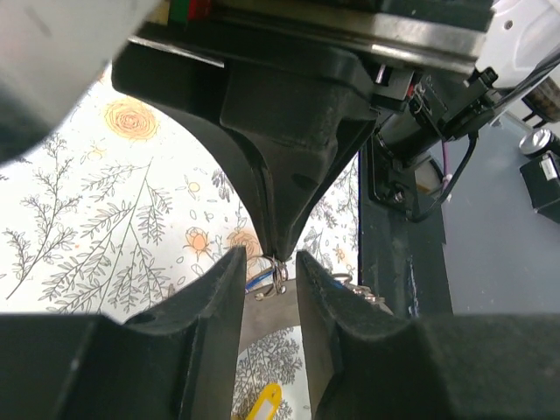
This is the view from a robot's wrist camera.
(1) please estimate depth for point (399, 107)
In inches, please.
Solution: The range from the camera to point (399, 107) is 3.9 inches.
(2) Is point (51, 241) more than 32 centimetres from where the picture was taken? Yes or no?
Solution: no
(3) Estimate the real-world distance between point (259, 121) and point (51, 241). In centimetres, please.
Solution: The segment joining point (259, 121) and point (51, 241) has a length of 20.9 centimetres.
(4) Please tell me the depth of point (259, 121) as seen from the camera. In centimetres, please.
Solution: Relative to the camera, point (259, 121) sits at a depth of 6.2 centimetres.
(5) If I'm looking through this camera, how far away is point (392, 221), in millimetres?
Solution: Along the camera's viewing axis, point (392, 221) is 383 millimetres out.
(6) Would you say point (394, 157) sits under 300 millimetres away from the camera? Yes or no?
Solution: no
